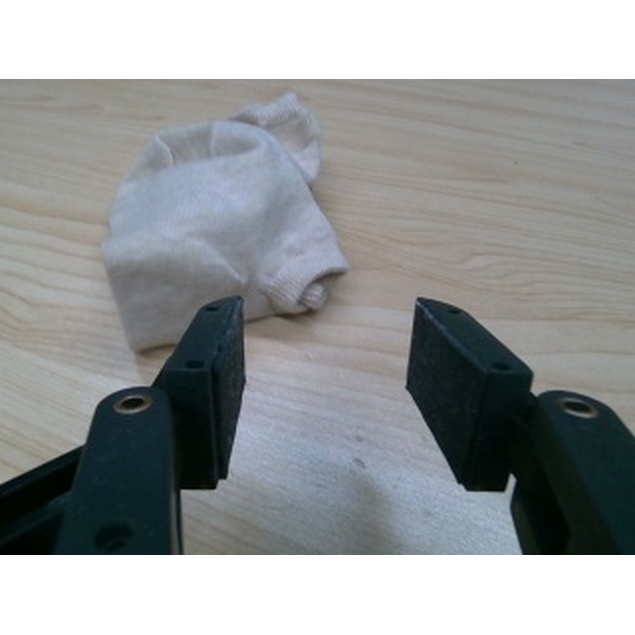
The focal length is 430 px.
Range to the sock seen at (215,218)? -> Estimated at 13.9 centimeters.
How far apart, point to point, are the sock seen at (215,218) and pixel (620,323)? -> 15.8 centimeters
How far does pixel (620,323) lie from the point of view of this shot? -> Close to 17.3 centimeters.
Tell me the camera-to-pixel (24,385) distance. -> Close to 13.7 centimeters.
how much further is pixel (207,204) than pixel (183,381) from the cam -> Estimated 7.1 centimeters.
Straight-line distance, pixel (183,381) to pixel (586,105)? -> My estimate is 36.3 centimeters.
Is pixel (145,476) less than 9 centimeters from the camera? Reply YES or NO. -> YES
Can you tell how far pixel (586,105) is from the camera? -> Roughly 31.6 centimeters from the viewpoint.
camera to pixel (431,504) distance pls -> Roughly 12.1 centimeters.
